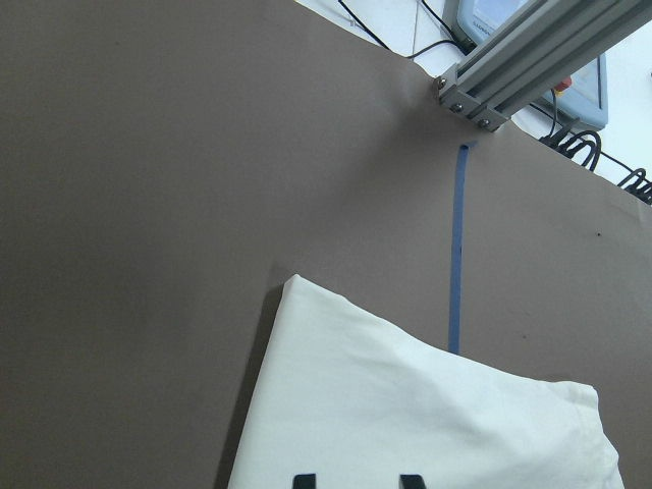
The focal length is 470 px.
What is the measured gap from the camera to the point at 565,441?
0.362 m

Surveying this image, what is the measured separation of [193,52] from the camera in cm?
32.0

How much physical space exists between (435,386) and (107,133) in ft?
0.861

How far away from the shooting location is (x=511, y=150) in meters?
0.458

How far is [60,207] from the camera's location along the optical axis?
249mm

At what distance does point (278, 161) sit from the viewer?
325 millimetres

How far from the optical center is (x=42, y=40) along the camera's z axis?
0.896 ft

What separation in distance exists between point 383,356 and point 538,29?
10.41 inches

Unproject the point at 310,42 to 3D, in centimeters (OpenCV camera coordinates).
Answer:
(-1.3, -16.3, 37.6)

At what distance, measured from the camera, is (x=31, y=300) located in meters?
0.229

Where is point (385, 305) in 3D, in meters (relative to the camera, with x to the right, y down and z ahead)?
(0.041, 0.040, 0.329)

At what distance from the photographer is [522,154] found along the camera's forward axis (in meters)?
0.464

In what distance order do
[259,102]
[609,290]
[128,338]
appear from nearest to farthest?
[128,338], [259,102], [609,290]

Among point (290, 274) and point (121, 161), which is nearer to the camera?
point (121, 161)

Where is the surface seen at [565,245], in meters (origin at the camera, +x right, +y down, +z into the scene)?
(0.228, -0.002, 0.451)

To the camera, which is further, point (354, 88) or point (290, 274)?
point (354, 88)

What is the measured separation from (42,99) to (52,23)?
5.3 cm

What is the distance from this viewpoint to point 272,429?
262mm

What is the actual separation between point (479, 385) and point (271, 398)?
0.161 m

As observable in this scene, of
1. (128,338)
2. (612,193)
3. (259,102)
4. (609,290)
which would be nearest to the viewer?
(128,338)

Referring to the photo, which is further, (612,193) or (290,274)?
(612,193)

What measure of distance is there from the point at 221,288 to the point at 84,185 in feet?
0.306

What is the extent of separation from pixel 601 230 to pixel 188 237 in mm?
422
